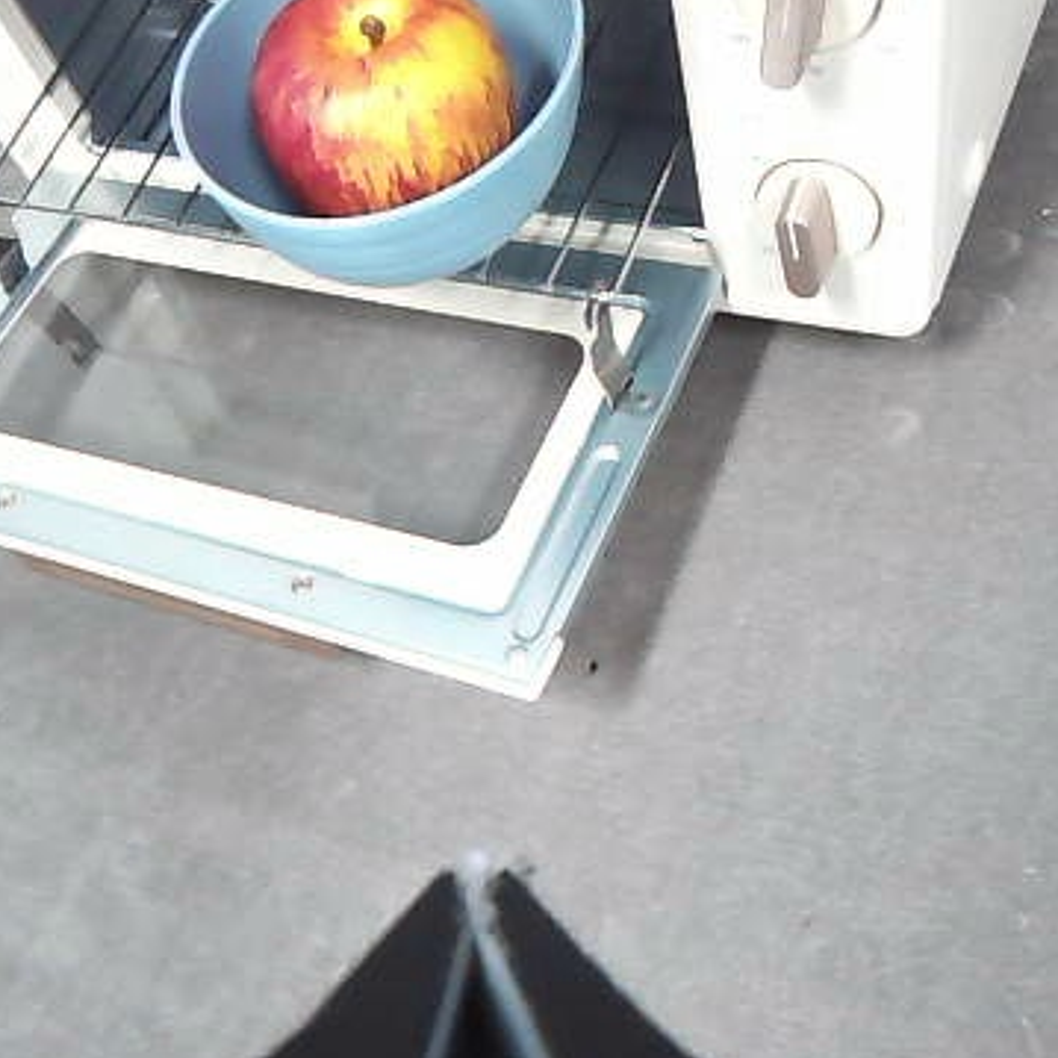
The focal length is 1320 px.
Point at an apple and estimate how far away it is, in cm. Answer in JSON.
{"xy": [381, 69], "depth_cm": 35.7}
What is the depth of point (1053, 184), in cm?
46.7
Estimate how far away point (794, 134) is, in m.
0.364
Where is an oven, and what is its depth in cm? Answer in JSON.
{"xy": [139, 402], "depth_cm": 52.7}
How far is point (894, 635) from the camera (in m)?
0.404
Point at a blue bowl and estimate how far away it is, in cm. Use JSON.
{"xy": [446, 231], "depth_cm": 35.9}
